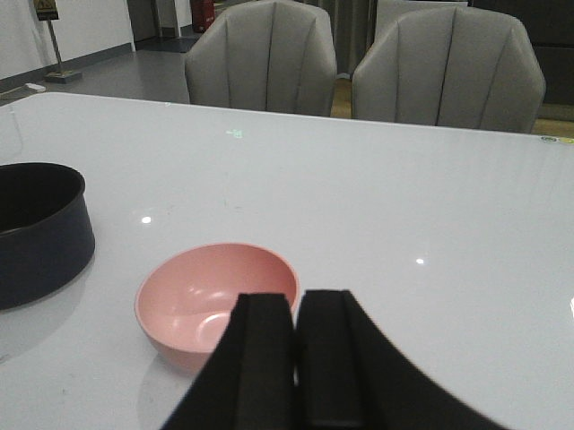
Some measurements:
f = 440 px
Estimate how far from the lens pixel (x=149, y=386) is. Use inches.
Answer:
approx. 13.9 inches
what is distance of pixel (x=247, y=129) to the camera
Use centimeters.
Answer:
approx. 85.6 centimeters
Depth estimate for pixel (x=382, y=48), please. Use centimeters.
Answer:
approx. 119.0 centimeters
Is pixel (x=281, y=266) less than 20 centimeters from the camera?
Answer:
no
